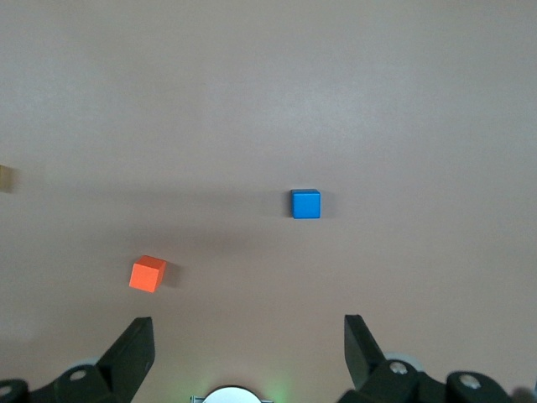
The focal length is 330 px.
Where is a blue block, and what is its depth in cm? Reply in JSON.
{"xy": [304, 199], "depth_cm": 59.6}
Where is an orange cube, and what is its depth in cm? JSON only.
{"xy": [148, 270], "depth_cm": 62.0}
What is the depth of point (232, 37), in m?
0.592
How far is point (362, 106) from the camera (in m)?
0.615
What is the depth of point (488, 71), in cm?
60.4
